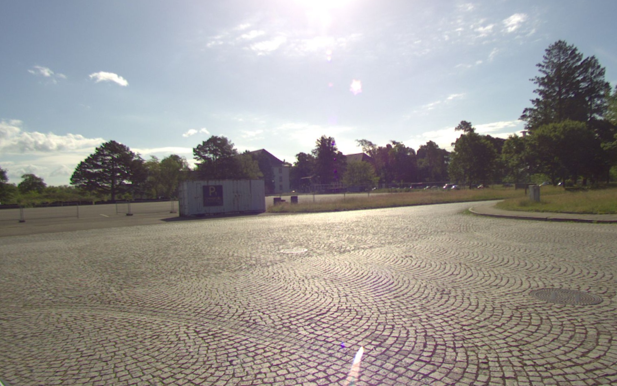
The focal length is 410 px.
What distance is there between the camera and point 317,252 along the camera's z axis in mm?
10203

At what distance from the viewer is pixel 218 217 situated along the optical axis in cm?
3056

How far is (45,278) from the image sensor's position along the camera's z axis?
28.0 ft

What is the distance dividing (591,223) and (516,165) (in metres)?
59.8

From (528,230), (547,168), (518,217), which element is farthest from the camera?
(547,168)

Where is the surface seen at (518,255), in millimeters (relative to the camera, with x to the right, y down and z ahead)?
(4421, 1275, 8307)

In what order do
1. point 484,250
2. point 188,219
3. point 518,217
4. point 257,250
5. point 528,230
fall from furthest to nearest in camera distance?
point 188,219, point 518,217, point 528,230, point 257,250, point 484,250

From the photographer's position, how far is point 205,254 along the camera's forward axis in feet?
35.3

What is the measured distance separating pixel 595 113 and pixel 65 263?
302ft

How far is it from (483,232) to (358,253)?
220 inches

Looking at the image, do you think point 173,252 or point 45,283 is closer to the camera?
point 45,283

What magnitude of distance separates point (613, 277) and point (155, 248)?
11.6 meters

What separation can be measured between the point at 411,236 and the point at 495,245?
3.20 metres

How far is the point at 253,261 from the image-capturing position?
9314mm

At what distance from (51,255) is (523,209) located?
66.0 ft

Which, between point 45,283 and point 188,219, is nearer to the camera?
point 45,283

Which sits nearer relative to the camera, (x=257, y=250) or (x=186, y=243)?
(x=257, y=250)

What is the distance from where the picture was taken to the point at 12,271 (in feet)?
31.1

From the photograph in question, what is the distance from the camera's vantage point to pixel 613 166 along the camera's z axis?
2945 inches

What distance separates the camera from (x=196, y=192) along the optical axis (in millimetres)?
29739

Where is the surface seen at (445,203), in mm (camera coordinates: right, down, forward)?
(13329, 953, 38642)

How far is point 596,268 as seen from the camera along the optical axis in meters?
6.77

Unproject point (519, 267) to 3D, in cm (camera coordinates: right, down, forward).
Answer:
(389, 133, 728)
